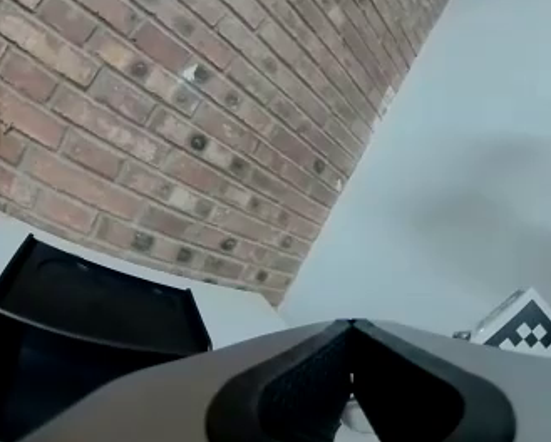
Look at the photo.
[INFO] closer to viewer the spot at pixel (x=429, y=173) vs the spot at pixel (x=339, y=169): spot at pixel (x=429, y=173)
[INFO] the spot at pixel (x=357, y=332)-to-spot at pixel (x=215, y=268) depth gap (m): 0.558
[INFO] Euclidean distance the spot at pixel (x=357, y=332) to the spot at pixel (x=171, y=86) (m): 0.531
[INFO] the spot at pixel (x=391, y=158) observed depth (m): 0.683
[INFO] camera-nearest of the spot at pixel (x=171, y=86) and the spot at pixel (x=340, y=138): spot at pixel (x=171, y=86)
